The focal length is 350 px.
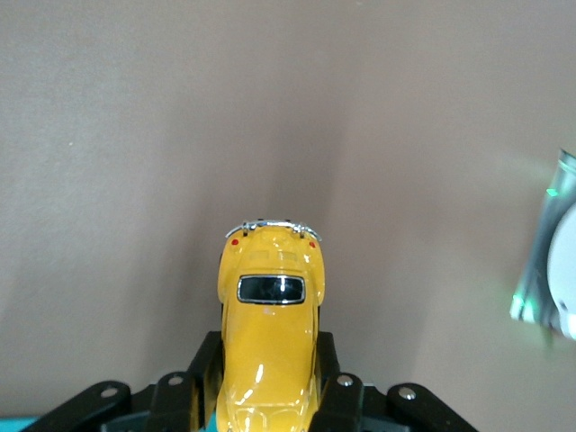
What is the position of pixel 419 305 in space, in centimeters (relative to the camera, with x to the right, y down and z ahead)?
(12.4, 8.3, 33.5)

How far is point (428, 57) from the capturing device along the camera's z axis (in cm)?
30.9

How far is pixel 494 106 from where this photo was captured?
13.44 inches

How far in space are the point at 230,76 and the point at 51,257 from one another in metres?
0.17

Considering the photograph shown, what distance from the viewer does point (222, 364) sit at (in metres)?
0.15

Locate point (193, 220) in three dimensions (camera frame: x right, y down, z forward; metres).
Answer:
(-0.071, 0.000, 0.255)

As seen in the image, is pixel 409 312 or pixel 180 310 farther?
pixel 409 312

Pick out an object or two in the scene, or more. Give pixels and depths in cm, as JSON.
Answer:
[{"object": "car", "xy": [270, 341], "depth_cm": 13.9}]

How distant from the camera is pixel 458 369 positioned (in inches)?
14.25

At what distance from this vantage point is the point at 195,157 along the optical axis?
0.823ft

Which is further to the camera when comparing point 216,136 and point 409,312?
point 409,312

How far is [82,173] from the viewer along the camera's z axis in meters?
0.23

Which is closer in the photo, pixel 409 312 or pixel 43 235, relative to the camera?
pixel 43 235

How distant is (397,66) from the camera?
29.9cm

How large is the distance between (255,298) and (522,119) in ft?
1.18

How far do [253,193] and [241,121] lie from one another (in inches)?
2.14

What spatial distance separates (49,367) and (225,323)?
6.70 inches

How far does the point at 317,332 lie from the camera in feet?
0.49
